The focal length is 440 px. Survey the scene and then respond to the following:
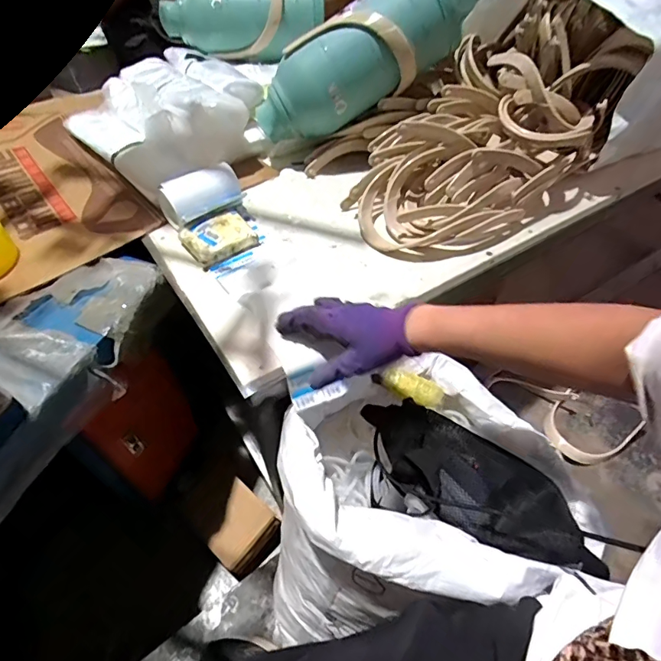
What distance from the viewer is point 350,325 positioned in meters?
0.513

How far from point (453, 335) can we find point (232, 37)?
862mm

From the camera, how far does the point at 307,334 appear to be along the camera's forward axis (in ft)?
1.776

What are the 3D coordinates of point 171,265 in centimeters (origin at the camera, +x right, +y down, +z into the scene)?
(-23.6, -9.7, 66.1)

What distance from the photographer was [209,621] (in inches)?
30.51

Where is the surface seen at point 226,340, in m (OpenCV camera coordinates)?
(-0.134, 0.012, 0.569)

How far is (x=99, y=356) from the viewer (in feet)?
1.944

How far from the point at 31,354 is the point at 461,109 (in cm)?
75.8

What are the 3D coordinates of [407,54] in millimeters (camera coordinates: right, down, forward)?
(119, -427, 687)

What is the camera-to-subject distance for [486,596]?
46.4 centimetres

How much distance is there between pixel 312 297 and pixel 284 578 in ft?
1.451

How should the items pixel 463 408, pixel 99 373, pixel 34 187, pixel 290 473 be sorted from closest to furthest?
pixel 290 473 → pixel 99 373 → pixel 463 408 → pixel 34 187

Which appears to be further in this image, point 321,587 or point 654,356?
point 321,587

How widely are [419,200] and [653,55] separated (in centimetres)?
36.4

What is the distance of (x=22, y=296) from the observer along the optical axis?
2.080 ft

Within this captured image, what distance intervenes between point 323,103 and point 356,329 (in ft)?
1.460

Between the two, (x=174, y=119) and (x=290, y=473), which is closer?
(x=290, y=473)

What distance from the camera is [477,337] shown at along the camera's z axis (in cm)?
45.1

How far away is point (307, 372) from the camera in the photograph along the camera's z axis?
550 mm

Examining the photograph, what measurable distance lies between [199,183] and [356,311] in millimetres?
335

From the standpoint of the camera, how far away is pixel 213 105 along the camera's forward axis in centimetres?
71.0

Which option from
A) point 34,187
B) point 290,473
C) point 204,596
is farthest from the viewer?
point 204,596
